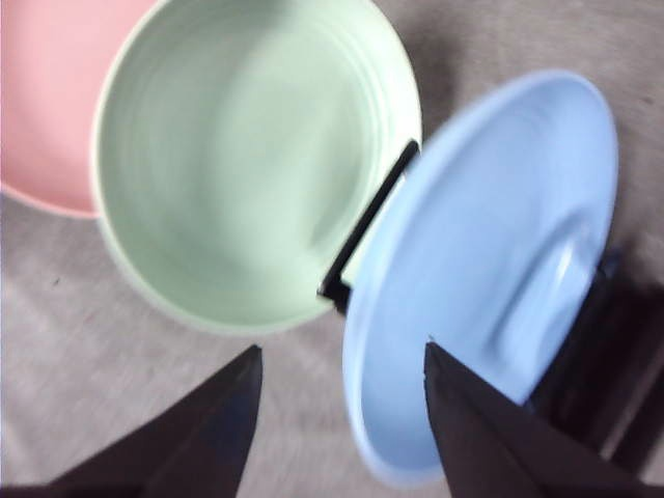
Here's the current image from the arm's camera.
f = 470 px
From this vantage point, how far off is point (363, 263), in inches?
about 7.1in
Q: distance between the green plate at pixel (250, 156) and point (208, 297), in inches?
about 3.3in
Find the distance between point (371, 331) and point (363, 263). Answer in inches.
about 1.2in
Report the point-to-point distance between point (472, 184) and point (270, 135). Answer in inches.
about 4.9in
